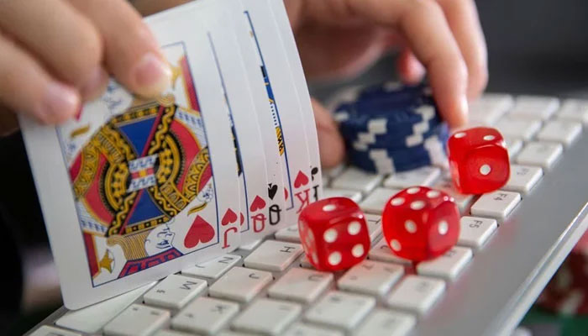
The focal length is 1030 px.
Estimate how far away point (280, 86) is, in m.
0.321
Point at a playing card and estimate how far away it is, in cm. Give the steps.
Pixel: (139, 175)
Endpoints: (74, 308), (205, 31)
Apparent size = √((205 - 74)² + (308 - 31)²) = 306 px
Actual size ≈ 9.0 cm
Depth = focal length × actual size / apparent size = 1030 × 9.0 / 306 = 30.3 cm
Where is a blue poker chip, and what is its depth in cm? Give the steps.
Pixel: (393, 128)
Endpoints: (335, 118), (448, 135)
Apparent size = √((448 - 335)² + (135 - 118)²) = 114 px
Actual size ≈ 4.1 cm
Depth = focal length × actual size / apparent size = 1030 × 4.1 / 114 = 37.0 cm
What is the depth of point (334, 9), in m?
0.409
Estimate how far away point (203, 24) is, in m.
0.308
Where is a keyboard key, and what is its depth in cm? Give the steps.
Pixel: (100, 312)
Endpoints: (60, 326), (156, 282)
Apparent size = √((156 - 60)² + (326 - 282)²) = 106 px
Actual size ≈ 3.1 cm
Depth = focal length × actual size / apparent size = 1030 × 3.1 / 106 = 30.1 cm
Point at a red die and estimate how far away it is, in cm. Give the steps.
Pixel: (420, 223)
Endpoints: (382, 226), (459, 220)
Apparent size = √((459 - 382)² + (226 - 220)²) = 77 px
Actual size ≈ 2.2 cm
Depth = focal length × actual size / apparent size = 1030 × 2.2 / 77 = 29.4 cm
